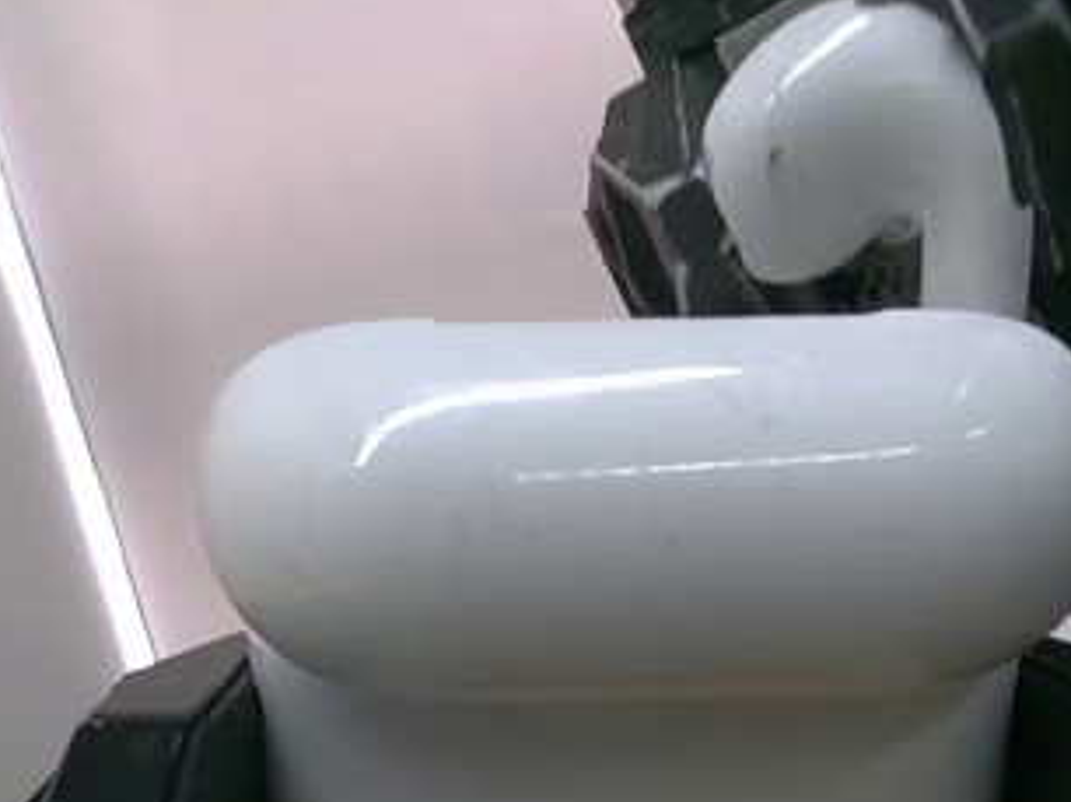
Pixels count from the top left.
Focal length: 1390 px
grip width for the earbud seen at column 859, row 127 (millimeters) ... 28
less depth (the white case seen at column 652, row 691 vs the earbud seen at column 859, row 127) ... white case
